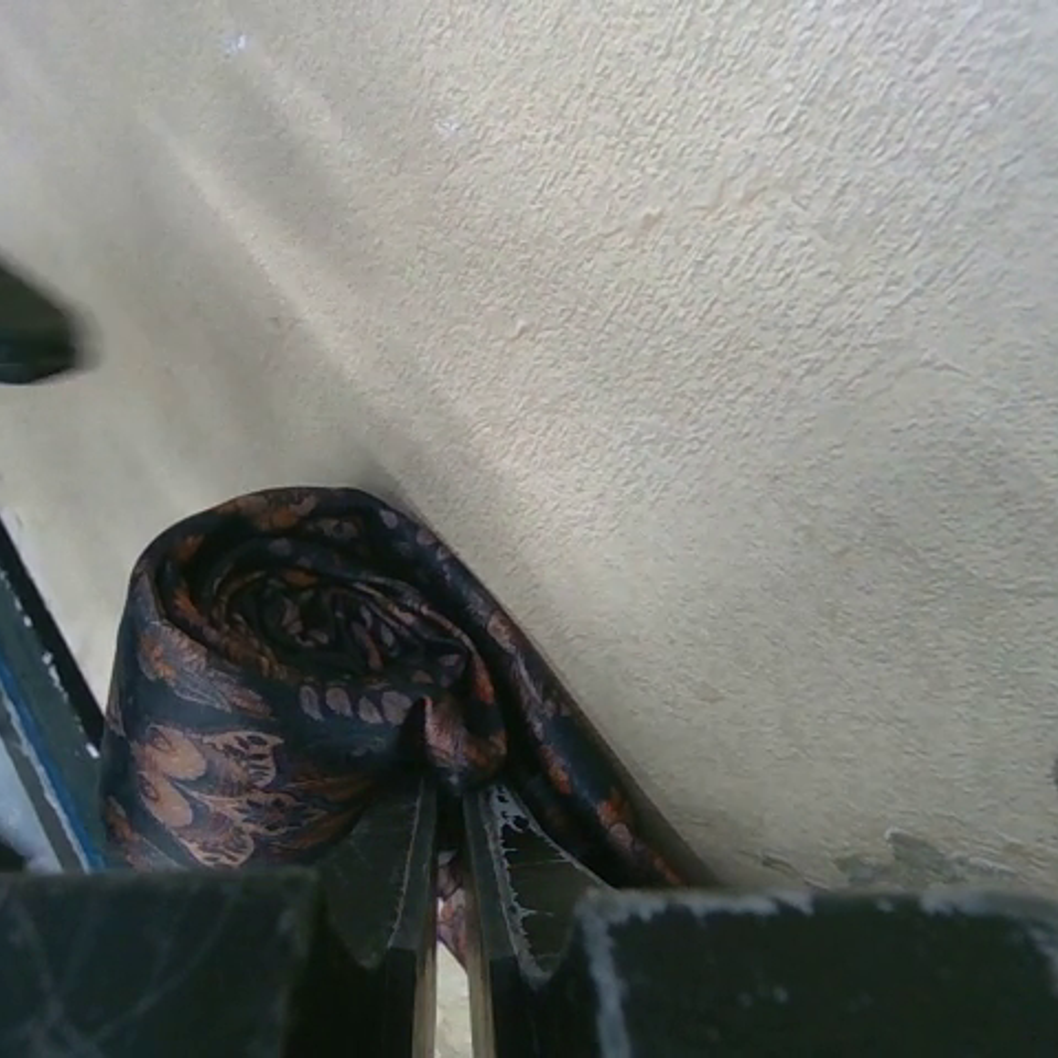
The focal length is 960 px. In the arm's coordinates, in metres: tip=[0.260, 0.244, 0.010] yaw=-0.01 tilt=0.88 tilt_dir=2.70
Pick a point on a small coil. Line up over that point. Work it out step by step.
Small coil: pixel (283, 642)
Where the gripper would land: (501, 750)
Gap right in the picture ≈ -0.014 m
Gap up in the picture ≈ 0.026 m
Picture right, in the arm's axes = (cos(yaw), sin(yaw)) = (cos(-0.01), sin(-0.01)) = (1.000, -0.010)
Picture up, in the arm's axes = (-sin(yaw), cos(yaw)) = (0.010, 1.000)
Move = gap right * picture right + gap up * picture up = -0.014 * (1.000, -0.010) + 0.026 * (0.010, 1.000) = (-0.014, 0.026) m
New position = tip + move = (0.260, 0.244) + (-0.014, 0.026) = (0.246, 0.270) m
Length of the move = sqrt((-0.014)^2 + 0.026^2) = 0.030 m
Lined up already (within 0.02 m)? 0.030 >= 0.02, so no
